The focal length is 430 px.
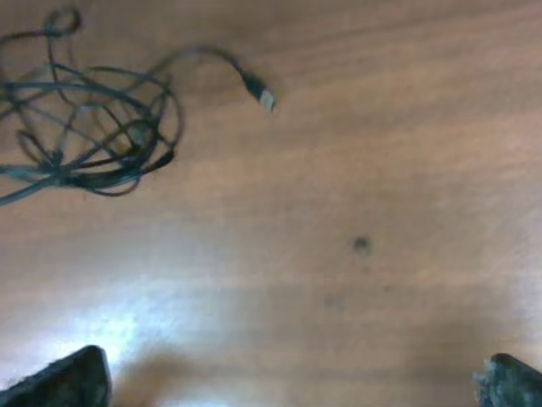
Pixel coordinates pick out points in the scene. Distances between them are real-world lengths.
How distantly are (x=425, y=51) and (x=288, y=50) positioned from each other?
0.362 ft

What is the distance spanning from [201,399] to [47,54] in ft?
1.274

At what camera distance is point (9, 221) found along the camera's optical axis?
0.509m

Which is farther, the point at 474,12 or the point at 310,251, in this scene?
the point at 310,251

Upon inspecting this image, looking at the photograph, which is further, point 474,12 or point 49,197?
point 49,197

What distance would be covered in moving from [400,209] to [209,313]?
0.204m

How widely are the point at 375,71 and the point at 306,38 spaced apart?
0.211ft

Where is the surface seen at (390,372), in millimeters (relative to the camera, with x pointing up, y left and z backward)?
(-138, -98, -339)

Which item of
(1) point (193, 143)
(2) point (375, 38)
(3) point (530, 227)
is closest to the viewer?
(3) point (530, 227)

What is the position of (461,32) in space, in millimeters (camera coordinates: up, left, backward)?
(123, -137, -298)

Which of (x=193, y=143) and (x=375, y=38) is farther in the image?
(x=193, y=143)

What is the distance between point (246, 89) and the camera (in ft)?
1.220

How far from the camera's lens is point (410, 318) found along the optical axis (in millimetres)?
329

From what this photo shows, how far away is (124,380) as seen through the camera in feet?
1.503

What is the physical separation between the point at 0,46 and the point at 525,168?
53.8 centimetres

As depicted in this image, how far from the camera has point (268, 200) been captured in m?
0.372

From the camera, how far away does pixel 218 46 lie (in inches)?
14.97

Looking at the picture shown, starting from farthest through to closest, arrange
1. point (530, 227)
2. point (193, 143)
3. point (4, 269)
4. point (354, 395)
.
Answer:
1. point (4, 269)
2. point (193, 143)
3. point (354, 395)
4. point (530, 227)

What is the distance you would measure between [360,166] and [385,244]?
66mm

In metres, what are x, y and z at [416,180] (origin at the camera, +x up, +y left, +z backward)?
(0.017, -0.112, -0.319)

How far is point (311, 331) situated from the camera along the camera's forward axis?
1.197 feet

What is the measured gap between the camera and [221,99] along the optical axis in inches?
15.08

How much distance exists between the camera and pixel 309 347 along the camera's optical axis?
36.7 centimetres
